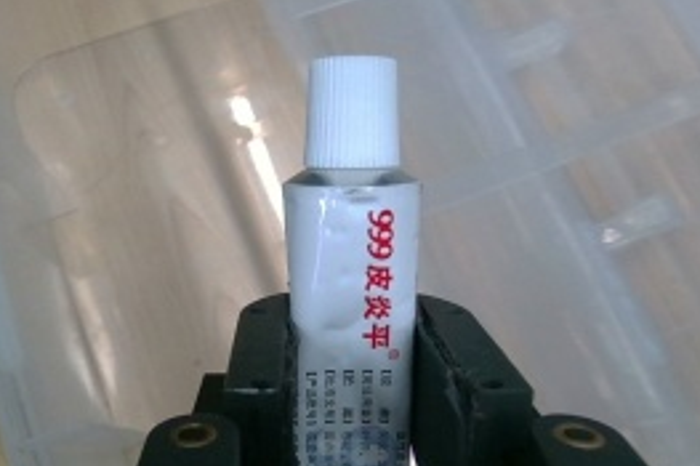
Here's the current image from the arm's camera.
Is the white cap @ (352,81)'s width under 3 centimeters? Yes
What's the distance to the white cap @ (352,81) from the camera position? I'd say 90 millimeters.
